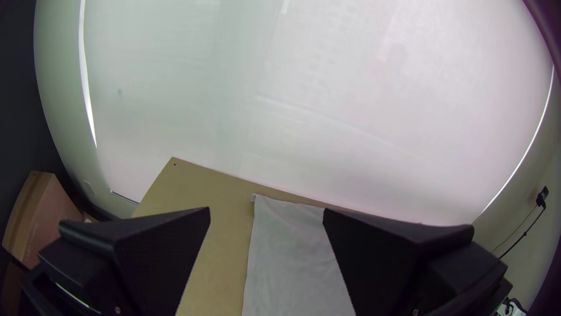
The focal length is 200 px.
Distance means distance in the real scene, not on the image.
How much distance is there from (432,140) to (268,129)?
46.5 cm

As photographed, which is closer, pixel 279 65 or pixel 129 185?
pixel 279 65

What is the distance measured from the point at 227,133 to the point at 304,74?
23.9 centimetres

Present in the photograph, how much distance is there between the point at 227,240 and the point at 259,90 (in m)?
0.34

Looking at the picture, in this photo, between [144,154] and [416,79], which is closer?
[416,79]

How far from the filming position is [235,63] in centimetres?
39.2

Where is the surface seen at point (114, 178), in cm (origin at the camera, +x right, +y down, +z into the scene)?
(-69.6, 8.0, 72.1)

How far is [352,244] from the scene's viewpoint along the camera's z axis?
0.249 ft

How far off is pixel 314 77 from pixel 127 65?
1.578 ft

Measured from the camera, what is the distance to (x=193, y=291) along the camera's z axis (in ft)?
1.00

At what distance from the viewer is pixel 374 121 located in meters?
0.43

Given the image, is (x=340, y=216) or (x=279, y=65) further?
(x=279, y=65)

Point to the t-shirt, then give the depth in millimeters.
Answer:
[287,252], 425 millimeters

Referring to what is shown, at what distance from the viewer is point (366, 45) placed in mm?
329

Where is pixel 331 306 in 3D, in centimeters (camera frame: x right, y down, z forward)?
(13.8, 31.6, 33.7)

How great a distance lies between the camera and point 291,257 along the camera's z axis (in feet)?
1.37

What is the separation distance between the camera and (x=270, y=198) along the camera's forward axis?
0.53 metres

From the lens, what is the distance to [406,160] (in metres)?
0.48
